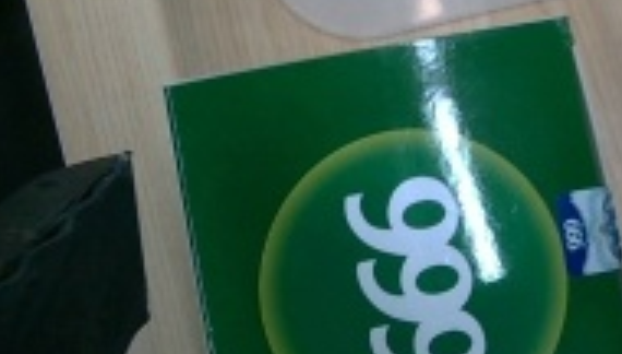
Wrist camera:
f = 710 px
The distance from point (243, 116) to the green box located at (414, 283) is 0.041 m.
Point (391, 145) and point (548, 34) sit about 0.036 m from each other.
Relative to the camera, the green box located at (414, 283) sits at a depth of 0.124 m.
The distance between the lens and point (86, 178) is 0.085 m.
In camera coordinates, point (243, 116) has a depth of 0.126 m.
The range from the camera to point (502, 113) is 0.126 m.
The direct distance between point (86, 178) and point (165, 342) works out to 0.126 m.
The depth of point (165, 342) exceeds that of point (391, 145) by 0.077 m.
